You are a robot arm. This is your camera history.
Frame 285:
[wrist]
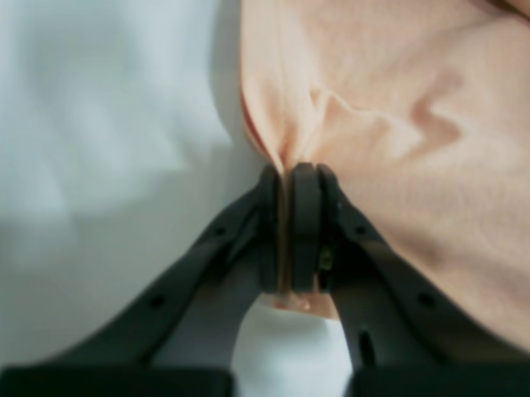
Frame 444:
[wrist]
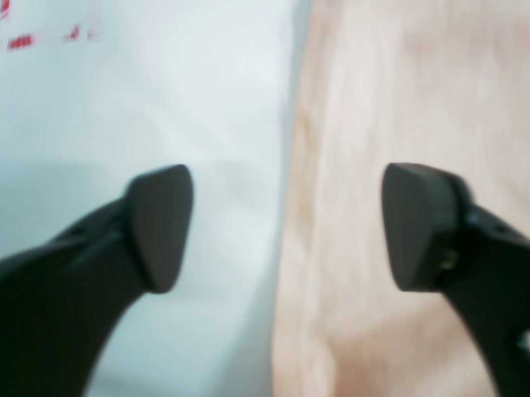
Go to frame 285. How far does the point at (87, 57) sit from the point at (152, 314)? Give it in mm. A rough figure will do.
125
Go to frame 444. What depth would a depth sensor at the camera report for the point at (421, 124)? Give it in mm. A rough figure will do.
187
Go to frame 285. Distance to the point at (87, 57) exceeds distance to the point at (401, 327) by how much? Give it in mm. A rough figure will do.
81
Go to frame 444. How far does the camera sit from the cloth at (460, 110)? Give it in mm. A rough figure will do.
185
